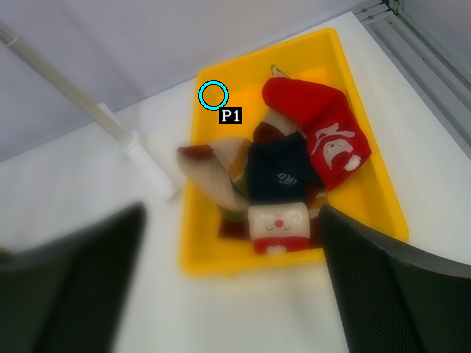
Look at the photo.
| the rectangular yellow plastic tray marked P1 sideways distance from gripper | 43 millimetres to the left |
